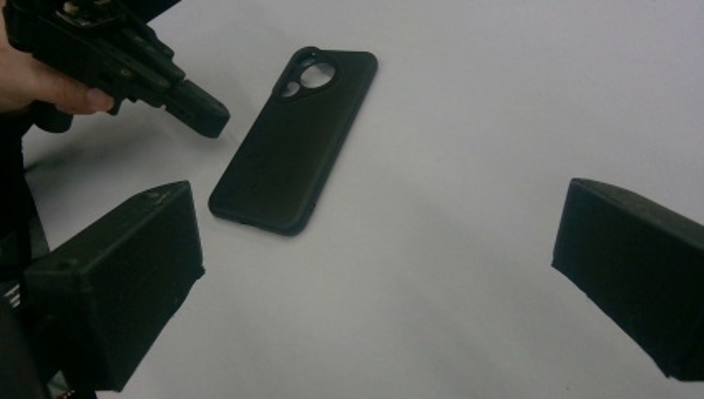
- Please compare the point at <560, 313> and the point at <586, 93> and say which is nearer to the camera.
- the point at <560, 313>
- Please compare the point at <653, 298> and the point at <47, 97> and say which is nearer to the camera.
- the point at <653, 298>
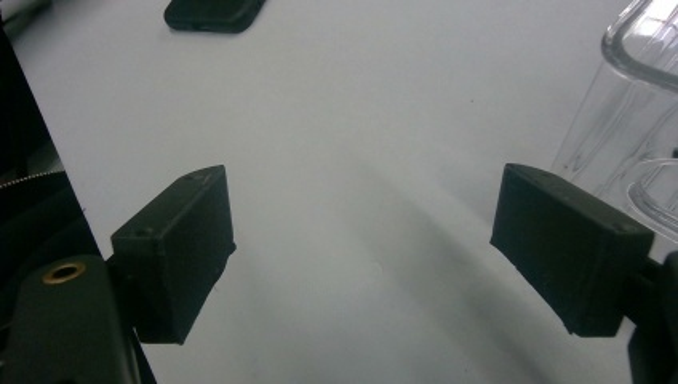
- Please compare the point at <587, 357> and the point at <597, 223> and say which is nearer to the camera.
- the point at <597, 223>
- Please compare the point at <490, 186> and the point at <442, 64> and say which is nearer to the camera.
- the point at <490, 186>
